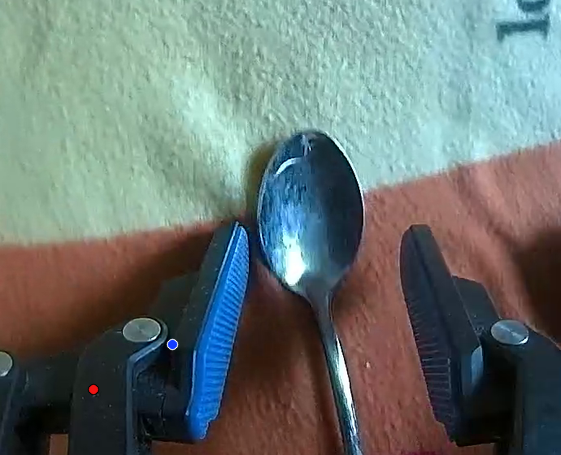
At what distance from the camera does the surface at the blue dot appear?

That's 8.5 cm.

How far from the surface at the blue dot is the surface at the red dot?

~1.7 cm

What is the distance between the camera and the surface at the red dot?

Approximately 7.3 cm.

